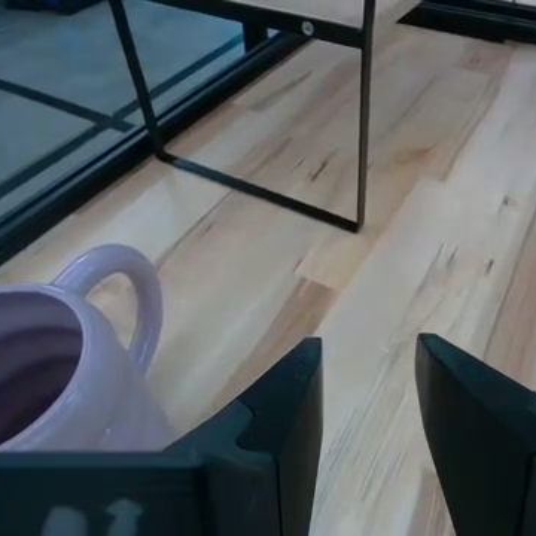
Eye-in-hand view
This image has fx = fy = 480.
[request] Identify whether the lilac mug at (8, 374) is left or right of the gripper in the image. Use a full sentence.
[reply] To line up with the lilac mug at (8, 374), the gripper must shift left.
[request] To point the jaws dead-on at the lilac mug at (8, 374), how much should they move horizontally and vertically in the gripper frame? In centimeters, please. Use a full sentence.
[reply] In the gripper's frame, pointing the fingers straight at the lilac mug at (8, 374) calls for a shift of 14.7 cm to the left and 5.7 cm down.
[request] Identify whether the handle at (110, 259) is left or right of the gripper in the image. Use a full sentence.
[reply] To line up with the handle at (110, 259), the gripper must shift left.
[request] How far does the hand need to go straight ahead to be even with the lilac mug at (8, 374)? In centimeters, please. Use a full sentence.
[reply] Depth-wise, along the approach, the lilac mug at (8, 374) lies in front of the fingers by 8.4 cm.
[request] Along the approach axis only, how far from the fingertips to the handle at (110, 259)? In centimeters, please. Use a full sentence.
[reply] The axial distance from the jaws to the handle at (110, 259) is 11.5 cm.
